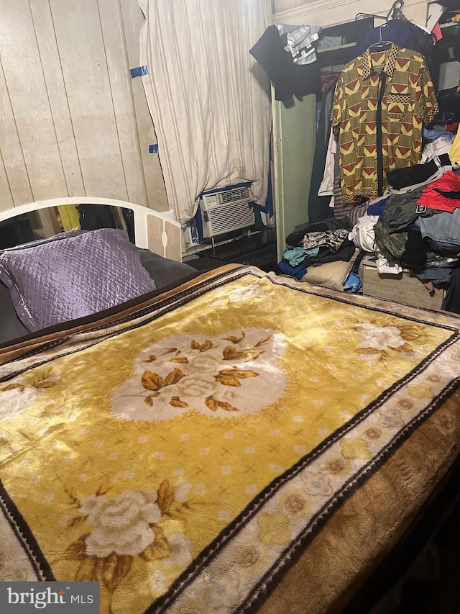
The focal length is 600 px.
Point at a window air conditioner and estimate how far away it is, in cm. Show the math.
Location: (226, 211)
Endpoints: (202, 221), (251, 199)
Apparent size = sqrt((251 - 202)^2 + (221 - 199)^2) = 54 px
Actual size: about 43.0 cm
Distance from the camera = focal length * actual size / apparent size = 600 * 43.0 / 54 = 477.8 cm
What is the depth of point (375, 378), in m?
2.566
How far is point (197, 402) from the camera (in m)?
2.537
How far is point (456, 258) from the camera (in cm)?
391.1
